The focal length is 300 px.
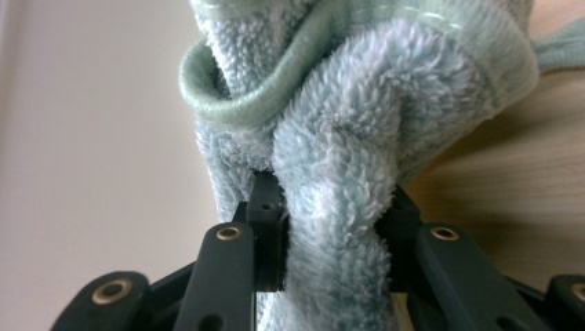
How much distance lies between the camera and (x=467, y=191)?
11.5 centimetres

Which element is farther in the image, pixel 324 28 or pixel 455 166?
pixel 455 166

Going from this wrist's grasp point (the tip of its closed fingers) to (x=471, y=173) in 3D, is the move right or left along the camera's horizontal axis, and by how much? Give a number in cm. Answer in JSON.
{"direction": "right", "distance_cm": 6.0}

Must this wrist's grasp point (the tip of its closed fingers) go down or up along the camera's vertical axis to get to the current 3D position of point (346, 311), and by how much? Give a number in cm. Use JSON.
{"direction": "down", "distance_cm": 2.6}

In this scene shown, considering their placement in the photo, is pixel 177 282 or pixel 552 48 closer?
pixel 177 282

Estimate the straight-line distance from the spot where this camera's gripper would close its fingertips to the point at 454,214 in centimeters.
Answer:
5.7

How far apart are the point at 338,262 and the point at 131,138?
1.255ft

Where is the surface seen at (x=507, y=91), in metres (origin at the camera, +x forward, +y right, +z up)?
(0.065, 0.047, 0.016)

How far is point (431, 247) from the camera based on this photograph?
6.6 cm

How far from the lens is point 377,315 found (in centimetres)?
6.7

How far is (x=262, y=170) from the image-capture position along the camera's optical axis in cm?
8.9

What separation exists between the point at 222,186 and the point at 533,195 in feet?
0.323

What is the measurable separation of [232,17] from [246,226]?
0.157 feet

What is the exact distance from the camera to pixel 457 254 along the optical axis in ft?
0.207

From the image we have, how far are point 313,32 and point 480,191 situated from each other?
0.087m

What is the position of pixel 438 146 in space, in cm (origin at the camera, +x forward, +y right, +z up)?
(8.2, 4.0, 0.5)

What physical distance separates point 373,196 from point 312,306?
29mm

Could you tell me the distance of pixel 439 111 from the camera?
68 millimetres

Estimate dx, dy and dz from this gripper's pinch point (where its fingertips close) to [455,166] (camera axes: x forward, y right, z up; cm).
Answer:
(0.9, 5.8, 0.6)

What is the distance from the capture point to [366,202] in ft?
0.216

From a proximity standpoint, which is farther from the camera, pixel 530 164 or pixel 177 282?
pixel 530 164

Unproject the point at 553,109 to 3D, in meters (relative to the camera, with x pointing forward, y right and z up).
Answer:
(0.097, 0.085, 0.018)

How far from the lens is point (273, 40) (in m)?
0.066

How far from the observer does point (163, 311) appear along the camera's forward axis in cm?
6.2

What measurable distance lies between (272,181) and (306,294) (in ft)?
0.102
